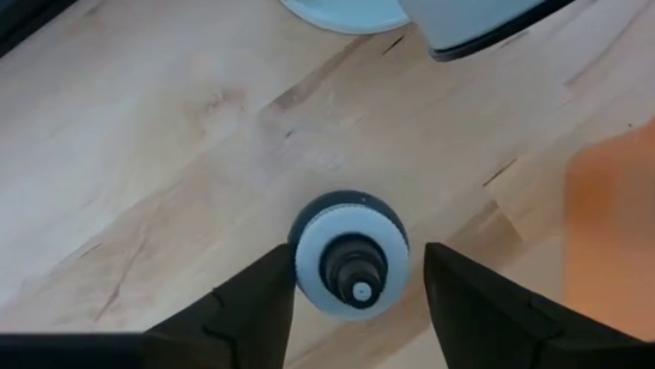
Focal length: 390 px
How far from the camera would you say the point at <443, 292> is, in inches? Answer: Around 3.5 inches
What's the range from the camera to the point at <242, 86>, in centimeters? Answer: Around 18.7 centimeters
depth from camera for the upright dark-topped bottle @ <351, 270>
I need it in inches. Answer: Around 3.9 inches
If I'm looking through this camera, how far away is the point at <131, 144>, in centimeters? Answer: Around 18.6 centimeters
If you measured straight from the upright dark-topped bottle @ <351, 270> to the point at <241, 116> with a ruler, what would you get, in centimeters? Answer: Around 11.3 centimeters
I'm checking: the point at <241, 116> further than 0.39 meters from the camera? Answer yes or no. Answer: No
